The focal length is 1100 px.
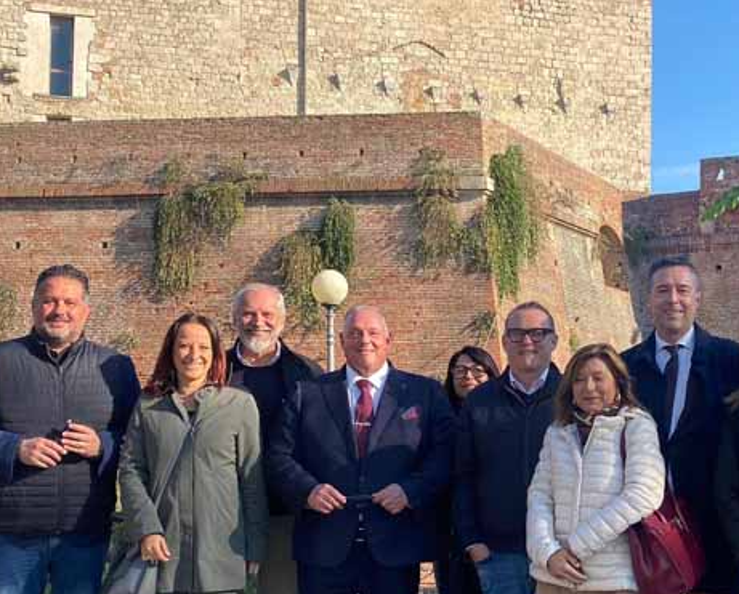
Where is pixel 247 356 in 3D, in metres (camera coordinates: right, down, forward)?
(-0.56, 0.27, 5.04)

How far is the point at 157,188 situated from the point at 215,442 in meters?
13.0

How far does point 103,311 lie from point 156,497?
42.5 ft

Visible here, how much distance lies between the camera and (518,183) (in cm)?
1676

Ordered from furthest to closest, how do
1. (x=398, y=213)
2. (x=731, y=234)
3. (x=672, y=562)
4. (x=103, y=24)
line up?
(x=103, y=24), (x=731, y=234), (x=398, y=213), (x=672, y=562)

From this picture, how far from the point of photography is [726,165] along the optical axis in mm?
20759

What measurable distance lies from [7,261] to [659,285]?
1445 cm

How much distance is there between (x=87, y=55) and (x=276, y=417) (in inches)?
856

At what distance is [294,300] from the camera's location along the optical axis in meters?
16.4

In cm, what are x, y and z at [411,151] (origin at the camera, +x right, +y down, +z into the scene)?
(63, -220, 1678)

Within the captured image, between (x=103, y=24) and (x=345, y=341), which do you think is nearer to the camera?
(x=345, y=341)

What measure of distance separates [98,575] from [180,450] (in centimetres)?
65

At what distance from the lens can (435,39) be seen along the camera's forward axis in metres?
26.5

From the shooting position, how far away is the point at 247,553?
446cm

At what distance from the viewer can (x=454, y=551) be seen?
480 centimetres

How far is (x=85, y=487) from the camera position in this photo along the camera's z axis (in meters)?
4.42

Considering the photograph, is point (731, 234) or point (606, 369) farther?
point (731, 234)

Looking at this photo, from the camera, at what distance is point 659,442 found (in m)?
4.05

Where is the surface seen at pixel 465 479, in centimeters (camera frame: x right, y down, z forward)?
(40, 75, 449)

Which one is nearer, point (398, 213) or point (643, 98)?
point (398, 213)

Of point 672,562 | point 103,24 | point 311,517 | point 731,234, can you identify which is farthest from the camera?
point 103,24

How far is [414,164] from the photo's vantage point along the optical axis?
16692 mm

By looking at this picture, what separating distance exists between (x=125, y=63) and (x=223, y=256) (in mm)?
9899
